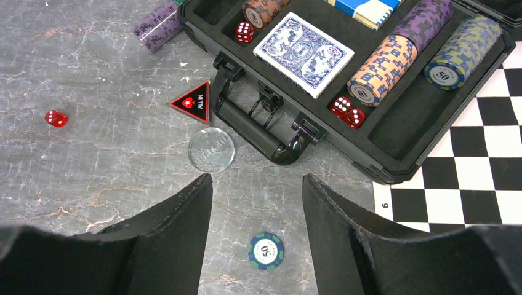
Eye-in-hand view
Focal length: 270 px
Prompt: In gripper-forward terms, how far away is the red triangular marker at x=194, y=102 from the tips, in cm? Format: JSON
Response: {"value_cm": 18.3}

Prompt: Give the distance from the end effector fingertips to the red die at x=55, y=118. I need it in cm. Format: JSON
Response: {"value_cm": 34.4}

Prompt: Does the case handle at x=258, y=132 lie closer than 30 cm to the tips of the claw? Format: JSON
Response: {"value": true}

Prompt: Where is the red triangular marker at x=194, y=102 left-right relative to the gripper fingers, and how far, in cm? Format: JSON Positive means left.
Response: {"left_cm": 8.4}

